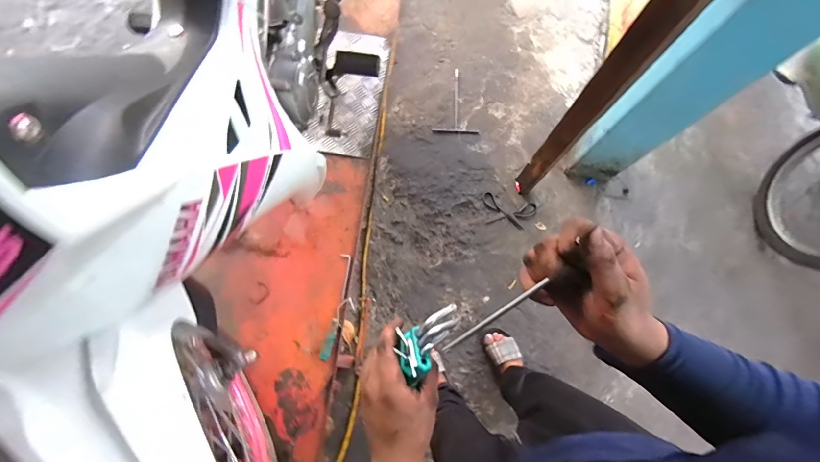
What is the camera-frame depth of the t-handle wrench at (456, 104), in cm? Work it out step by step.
Opposite edges: (456, 68), (456, 134)
Actual size across the view ≈ 27.9 cm
Size in pixels = 134 − 68 = 66 px
Focal length ≈ 350 px
Depth = focal length × actual size / size in pixels = 350 × 27.9 / 66 = 148.0 cm
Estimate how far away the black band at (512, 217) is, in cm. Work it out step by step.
Opposite edges: (481, 199), (536, 212)
Actual size across the view ≈ 22.6 cm
Size in pixels = √((536 − 481)² + (212 − 199)²) = 57 px
Depth = focal length × actual size / size in pixels = 350 × 22.6 / 57 = 138.8 cm
